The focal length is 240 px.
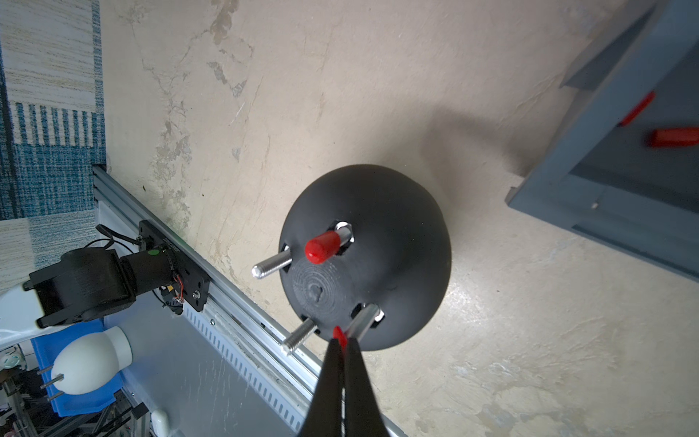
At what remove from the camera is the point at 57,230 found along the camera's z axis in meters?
0.540

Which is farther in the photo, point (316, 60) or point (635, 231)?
point (316, 60)

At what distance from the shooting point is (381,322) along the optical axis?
0.419ft

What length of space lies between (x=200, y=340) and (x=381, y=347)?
1.435 feet

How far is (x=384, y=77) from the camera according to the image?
0.211m

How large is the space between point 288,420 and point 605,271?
402 mm

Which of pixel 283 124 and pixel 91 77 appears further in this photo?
pixel 91 77

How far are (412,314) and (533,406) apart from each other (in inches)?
6.50

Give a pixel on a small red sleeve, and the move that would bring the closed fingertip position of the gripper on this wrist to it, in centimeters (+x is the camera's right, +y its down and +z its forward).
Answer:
[339, 335], offset (-0.3, -0.6, 0.4)

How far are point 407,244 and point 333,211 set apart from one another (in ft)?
0.135

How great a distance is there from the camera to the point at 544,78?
162mm

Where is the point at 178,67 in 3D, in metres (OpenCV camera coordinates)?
(-0.233, -0.193, 0.342)

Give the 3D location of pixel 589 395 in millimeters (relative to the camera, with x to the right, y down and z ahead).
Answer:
(179, 122, 179)

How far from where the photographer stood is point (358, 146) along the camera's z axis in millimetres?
233

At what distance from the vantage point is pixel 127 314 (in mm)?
584

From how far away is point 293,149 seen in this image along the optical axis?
0.885 feet

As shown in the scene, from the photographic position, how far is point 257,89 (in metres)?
0.280

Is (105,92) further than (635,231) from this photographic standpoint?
Yes
